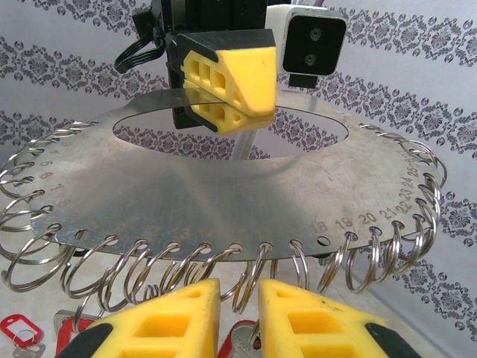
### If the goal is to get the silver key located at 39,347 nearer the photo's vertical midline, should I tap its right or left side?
left

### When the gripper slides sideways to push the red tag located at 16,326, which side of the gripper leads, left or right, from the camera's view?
left

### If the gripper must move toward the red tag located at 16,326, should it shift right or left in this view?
left

